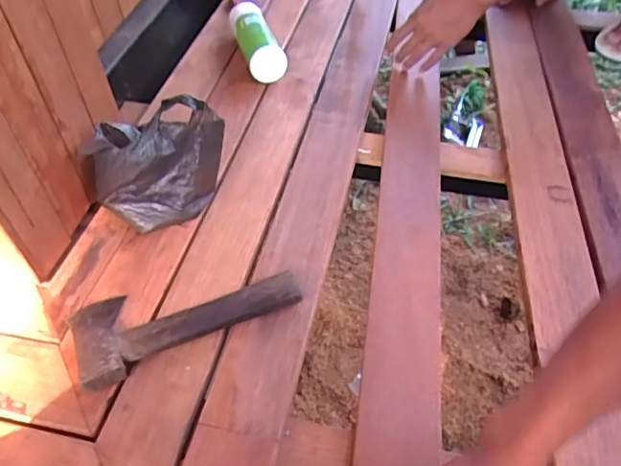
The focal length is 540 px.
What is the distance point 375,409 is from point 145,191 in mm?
414

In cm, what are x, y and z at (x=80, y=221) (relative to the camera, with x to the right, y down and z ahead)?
(-31.2, -1.5, 74.0)

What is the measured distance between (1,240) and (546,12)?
103.5 centimetres

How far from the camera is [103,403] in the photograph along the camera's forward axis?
582 millimetres

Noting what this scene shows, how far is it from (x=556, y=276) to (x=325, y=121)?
41.8 cm

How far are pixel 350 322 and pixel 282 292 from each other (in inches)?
37.44

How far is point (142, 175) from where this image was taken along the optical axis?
700 millimetres

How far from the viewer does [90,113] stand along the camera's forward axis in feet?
2.396

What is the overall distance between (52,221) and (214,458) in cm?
35.2

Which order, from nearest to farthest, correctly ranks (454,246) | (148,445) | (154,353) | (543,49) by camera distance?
(148,445), (154,353), (543,49), (454,246)

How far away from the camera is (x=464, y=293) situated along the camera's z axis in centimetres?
159.4

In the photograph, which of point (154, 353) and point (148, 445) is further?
point (154, 353)

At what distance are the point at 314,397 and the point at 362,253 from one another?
1.652ft

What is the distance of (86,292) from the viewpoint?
677 millimetres

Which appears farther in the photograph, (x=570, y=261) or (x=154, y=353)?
(x=570, y=261)

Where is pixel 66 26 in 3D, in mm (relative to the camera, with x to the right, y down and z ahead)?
(-301, -255, 673)

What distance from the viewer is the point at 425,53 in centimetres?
90.9

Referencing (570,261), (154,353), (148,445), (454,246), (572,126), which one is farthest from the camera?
(454,246)

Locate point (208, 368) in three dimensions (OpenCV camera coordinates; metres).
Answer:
(-0.114, 0.152, 0.609)

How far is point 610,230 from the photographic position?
2.379 ft

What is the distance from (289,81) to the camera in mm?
970

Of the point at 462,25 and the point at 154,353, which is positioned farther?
the point at 462,25

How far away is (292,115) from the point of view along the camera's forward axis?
0.909m
